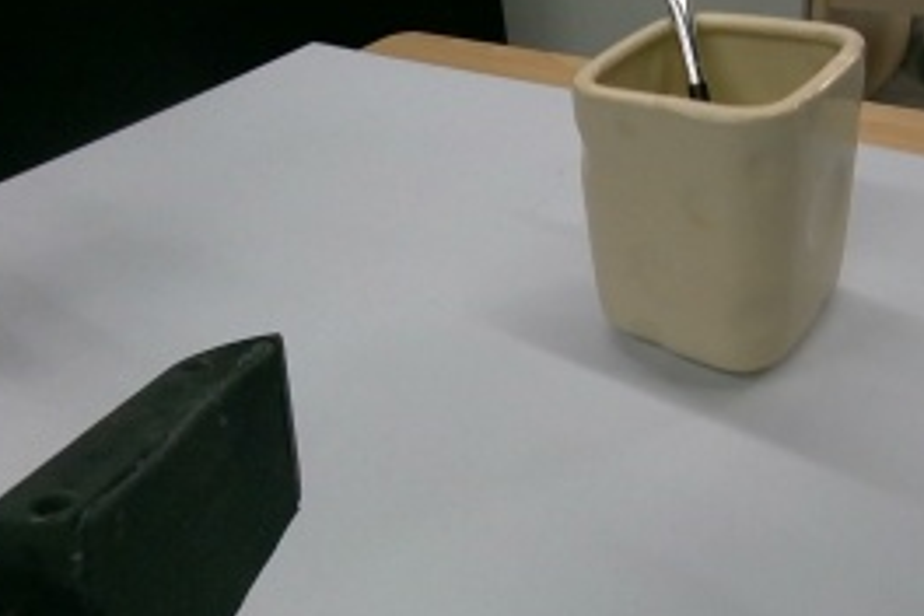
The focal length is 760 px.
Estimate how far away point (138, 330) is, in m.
0.357
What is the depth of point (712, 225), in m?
0.239
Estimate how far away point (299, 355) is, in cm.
32.9
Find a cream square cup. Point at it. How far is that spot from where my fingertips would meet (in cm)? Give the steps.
Where the fingertips would meet: pixel (636, 373), depth ~ 11.2 cm
Cream square cup: pixel (722, 190), depth ~ 23.0 cm
Ahead = object depth - fingertip depth = 23.0 - 11.2 = 11.8 cm
Right of the fingertips ~ 3.6 cm
Down from the fingertips ~ -4.6 cm
Distance = sqrt(ahead**2 + right**2 + down**2) = sqrt(11.8**2 + 3.6**2 + (-4.6)**2) = 13.2 cm
